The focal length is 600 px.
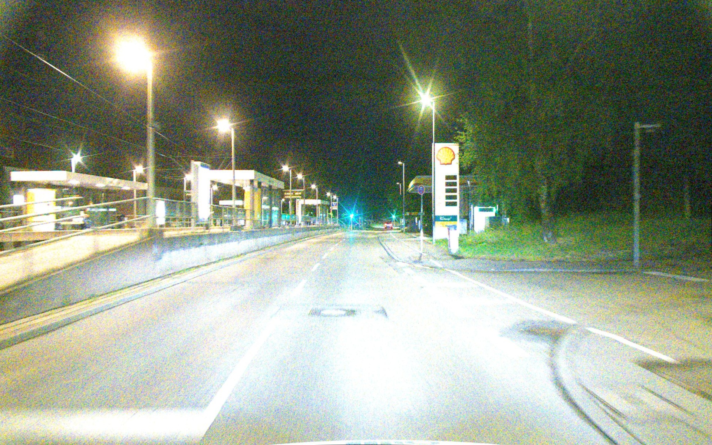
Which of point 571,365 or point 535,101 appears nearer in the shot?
point 571,365

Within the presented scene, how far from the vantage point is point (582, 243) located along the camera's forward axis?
21650mm

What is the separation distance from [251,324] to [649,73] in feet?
71.5

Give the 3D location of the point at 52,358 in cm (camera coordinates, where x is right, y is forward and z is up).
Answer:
(-332, 641, -143)

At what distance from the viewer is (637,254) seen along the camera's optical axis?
20230 millimetres

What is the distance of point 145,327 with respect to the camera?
27.2ft

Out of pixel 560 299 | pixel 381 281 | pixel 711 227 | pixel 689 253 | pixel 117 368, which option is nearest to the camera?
pixel 117 368

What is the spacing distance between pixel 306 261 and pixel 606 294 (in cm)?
1156

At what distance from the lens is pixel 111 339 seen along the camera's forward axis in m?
7.46

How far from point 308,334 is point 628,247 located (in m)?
15.8

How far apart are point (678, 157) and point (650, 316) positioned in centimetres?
1747

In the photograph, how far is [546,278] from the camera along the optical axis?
15657 millimetres

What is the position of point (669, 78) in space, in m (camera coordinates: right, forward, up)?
(12.15, 23.62, 5.27)

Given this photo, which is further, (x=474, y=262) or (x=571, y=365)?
(x=474, y=262)

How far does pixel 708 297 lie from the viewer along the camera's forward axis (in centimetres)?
1047

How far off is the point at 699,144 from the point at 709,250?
469 cm

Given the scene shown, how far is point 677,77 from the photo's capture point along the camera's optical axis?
2184 cm

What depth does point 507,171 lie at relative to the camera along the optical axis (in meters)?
24.7

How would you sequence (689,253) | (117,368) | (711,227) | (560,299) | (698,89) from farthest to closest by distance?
(698,89) → (711,227) → (689,253) → (560,299) → (117,368)

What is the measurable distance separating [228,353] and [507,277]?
10779 mm

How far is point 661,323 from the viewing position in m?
8.41

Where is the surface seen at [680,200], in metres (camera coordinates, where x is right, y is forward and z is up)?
(13.63, 25.60, 0.73)
